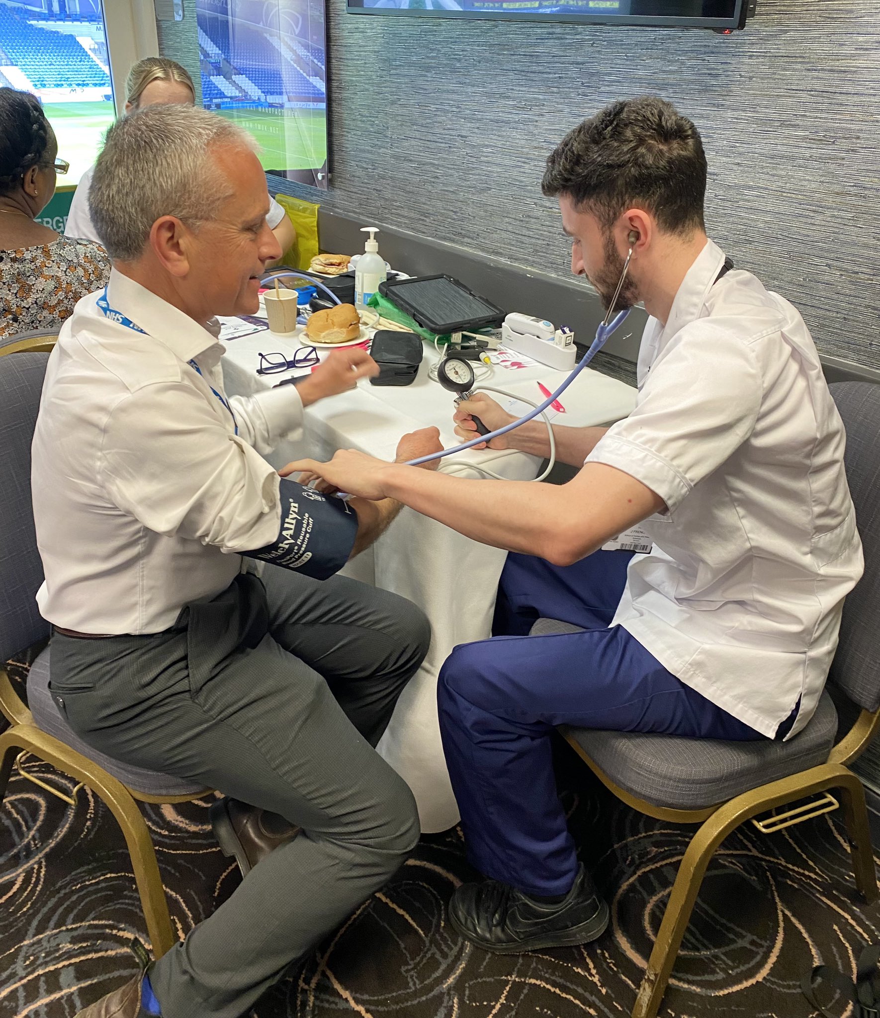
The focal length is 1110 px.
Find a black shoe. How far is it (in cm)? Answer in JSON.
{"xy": [527, 917], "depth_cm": 173.3}
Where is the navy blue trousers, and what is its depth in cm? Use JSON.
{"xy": [545, 697], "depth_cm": 157.3}
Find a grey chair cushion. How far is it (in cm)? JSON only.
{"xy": [697, 759], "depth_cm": 152.7}
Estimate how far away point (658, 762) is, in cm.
152.1
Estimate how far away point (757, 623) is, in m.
1.53
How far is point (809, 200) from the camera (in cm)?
187.9
